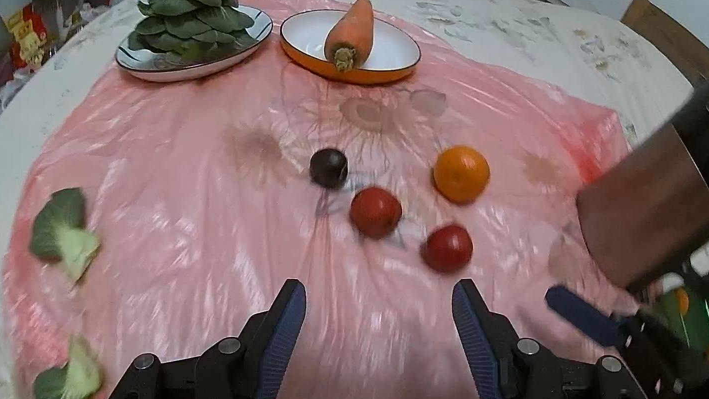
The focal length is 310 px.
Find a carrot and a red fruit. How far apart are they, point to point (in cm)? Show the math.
Carrot: pixel (348, 43), depth ≈ 26.6 cm
Red fruit: pixel (448, 247), depth ≈ 18.7 cm
Difference in the image plane ≈ 19.6 cm
Depth difference = 26.6 - 18.7 = 7.9 cm
Distance = √(difference in the image plane² + depth difference²) = √(19.6² + 7.9²) = 21.1 cm
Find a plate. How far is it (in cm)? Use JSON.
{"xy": [395, 55], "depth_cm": 33.6}
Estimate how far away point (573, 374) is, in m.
0.06
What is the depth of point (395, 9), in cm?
45.8
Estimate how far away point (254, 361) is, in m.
0.07
